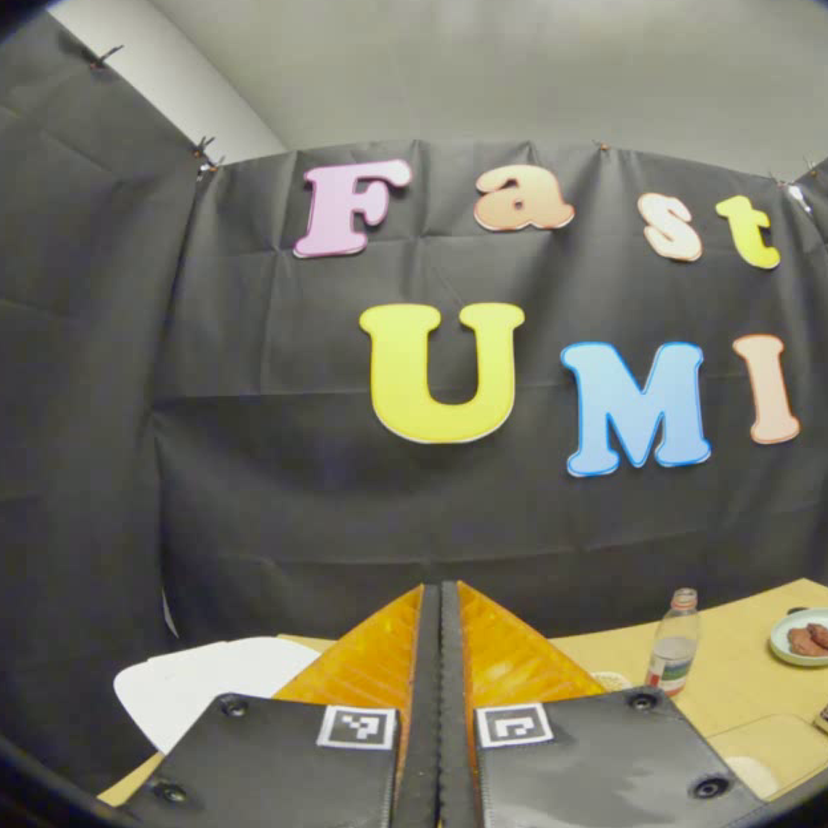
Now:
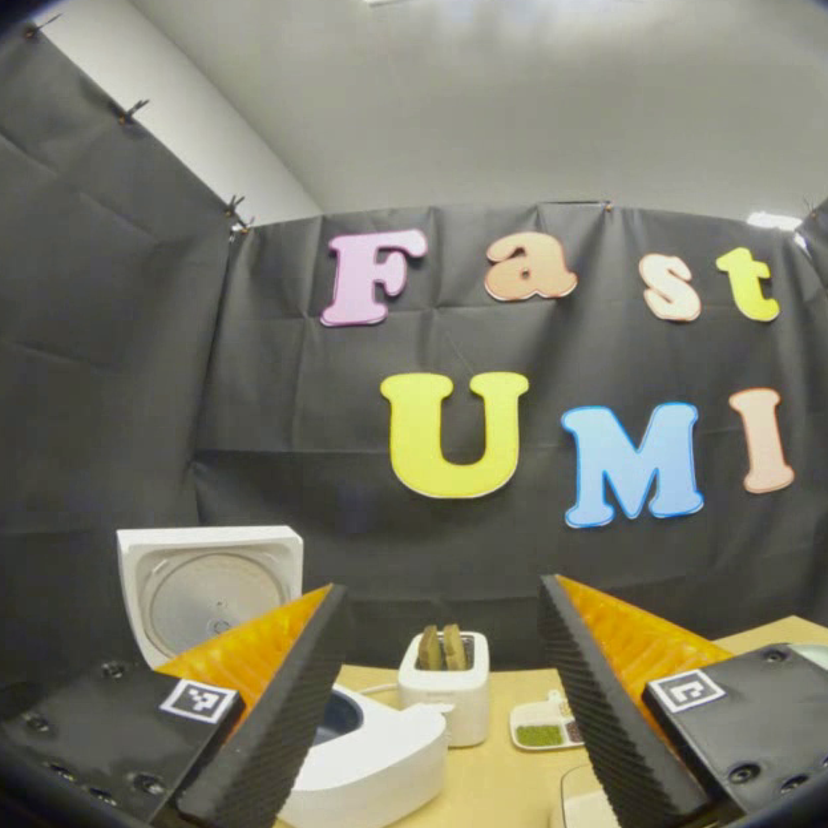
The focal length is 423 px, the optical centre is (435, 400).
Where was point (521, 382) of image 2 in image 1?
[516, 314]
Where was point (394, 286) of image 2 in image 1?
[374, 215]
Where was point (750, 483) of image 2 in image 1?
[756, 433]
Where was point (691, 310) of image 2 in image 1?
[693, 250]
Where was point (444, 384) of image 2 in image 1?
[431, 316]
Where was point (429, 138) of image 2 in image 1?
[410, 85]
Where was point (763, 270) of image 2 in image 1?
[763, 219]
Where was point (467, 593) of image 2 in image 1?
[459, 553]
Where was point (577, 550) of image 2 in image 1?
[580, 502]
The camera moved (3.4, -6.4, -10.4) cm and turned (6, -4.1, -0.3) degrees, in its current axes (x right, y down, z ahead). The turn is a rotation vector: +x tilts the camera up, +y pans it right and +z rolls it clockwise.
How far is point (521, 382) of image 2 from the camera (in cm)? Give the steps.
In image 1: (516, 314)
Lens distortion: too large to triangulate
Depth: about 99.9 cm
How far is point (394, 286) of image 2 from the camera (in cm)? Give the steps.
In image 1: (374, 215)
Lens distortion: too large to triangulate
Depth: about 113.9 cm
